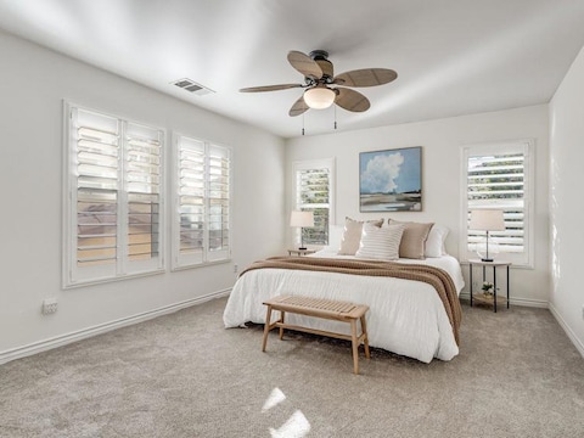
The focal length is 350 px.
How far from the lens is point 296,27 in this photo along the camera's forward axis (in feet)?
8.60

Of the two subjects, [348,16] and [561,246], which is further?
[561,246]

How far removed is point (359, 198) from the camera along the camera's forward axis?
5.49m

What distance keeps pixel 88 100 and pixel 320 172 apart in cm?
352

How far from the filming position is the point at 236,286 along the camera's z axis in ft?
11.8

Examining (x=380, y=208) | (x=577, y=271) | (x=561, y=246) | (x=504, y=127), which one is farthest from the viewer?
(x=380, y=208)

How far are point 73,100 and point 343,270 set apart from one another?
2.93m

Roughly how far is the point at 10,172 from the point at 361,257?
3.49 metres

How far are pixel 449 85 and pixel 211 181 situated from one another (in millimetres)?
3150

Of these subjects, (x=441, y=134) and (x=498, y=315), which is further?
(x=441, y=134)

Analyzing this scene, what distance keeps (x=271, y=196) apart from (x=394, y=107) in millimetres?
2503

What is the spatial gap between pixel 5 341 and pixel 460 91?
4.92 metres

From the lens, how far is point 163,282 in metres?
4.15

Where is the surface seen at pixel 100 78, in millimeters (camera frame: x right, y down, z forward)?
(-1870, -1381, 3513)

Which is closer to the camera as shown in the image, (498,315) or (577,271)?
(577,271)

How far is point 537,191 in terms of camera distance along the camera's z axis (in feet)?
13.7

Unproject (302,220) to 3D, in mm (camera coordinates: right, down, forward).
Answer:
(180, 28, 5491)

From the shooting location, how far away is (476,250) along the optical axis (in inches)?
179

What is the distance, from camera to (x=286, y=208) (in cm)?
630

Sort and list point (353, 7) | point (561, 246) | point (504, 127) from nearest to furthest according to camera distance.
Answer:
point (353, 7) < point (561, 246) < point (504, 127)

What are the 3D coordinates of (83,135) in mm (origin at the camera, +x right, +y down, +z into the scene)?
(-1938, -780, 3353)

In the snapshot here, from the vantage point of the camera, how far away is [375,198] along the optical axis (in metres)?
5.34

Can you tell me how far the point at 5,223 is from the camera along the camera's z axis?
2.87 m
